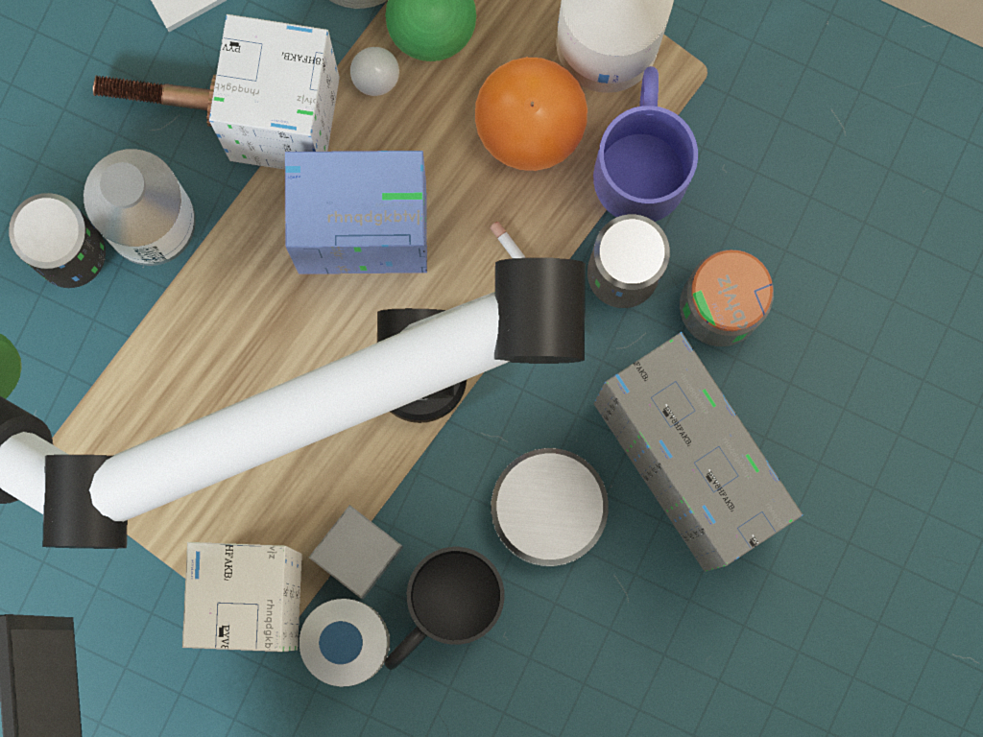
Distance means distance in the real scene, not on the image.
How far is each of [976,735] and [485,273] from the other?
1.622 ft

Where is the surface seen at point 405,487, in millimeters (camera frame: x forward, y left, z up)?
(2326, 63, -87)

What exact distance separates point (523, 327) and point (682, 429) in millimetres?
327

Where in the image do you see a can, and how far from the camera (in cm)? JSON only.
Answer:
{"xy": [549, 507], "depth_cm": 229.1}

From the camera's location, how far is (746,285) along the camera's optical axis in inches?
87.78

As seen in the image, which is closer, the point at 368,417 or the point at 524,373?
the point at 368,417

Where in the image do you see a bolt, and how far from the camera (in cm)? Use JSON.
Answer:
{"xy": [155, 93], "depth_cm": 232.5}

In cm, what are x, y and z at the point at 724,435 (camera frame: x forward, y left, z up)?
(212.7, -15.6, -4.5)

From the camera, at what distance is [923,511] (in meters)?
2.327

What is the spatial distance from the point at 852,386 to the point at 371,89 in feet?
1.364

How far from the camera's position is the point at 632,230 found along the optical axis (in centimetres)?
220.8

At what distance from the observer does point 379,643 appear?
2.219 meters

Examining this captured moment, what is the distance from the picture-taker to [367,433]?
7.633 ft

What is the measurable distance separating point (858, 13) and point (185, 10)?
500 mm

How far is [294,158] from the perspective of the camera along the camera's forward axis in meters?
2.178

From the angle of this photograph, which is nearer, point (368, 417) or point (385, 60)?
point (368, 417)

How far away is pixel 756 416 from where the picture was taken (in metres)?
2.332

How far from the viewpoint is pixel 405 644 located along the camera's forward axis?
7.376 feet
